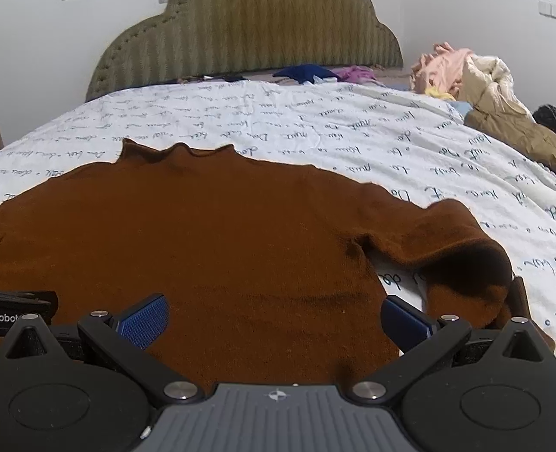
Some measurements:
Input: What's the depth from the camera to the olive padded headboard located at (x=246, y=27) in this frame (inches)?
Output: The olive padded headboard located at (x=246, y=27) sits about 53 in away.
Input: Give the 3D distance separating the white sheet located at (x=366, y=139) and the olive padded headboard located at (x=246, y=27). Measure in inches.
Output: Somewhere around 49 in.
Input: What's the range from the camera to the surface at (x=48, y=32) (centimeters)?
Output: About 88 cm from the camera.
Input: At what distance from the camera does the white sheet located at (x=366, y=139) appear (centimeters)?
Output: Roughly 48 cm from the viewpoint.
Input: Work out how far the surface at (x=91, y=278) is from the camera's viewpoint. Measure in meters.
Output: The depth is 0.22 m.
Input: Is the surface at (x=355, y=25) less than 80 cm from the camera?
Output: No
